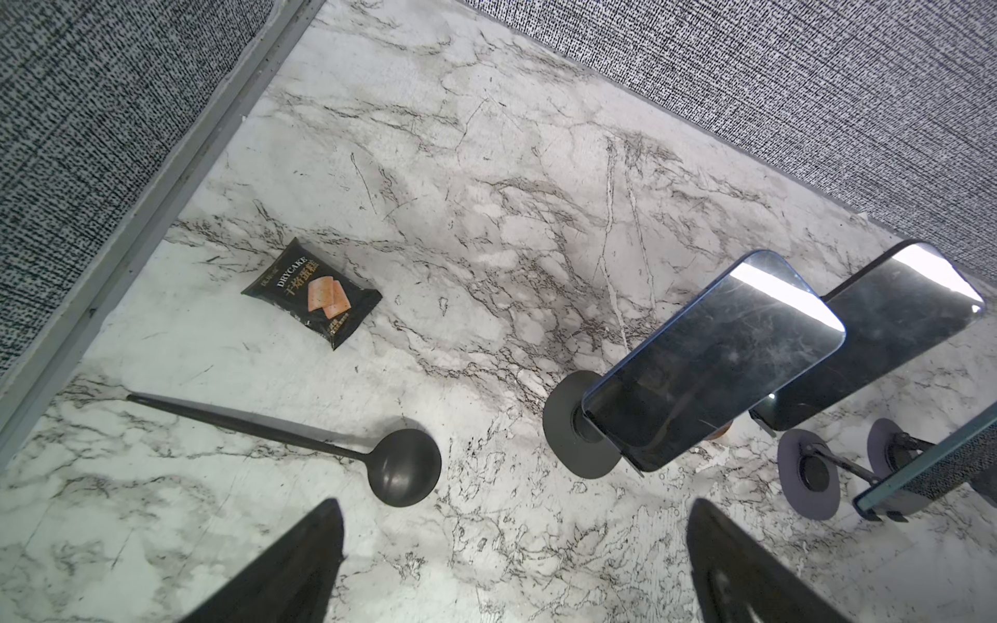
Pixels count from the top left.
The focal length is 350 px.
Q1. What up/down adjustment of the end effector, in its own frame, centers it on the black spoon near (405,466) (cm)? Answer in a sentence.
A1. The gripper's vertical error to the black spoon near (405,466), expressed in its own frame, is 10.5 cm down.

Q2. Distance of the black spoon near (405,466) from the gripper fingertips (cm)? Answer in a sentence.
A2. The straight-line distance between the gripper tips and the black spoon near (405,466) is 16.6 cm.

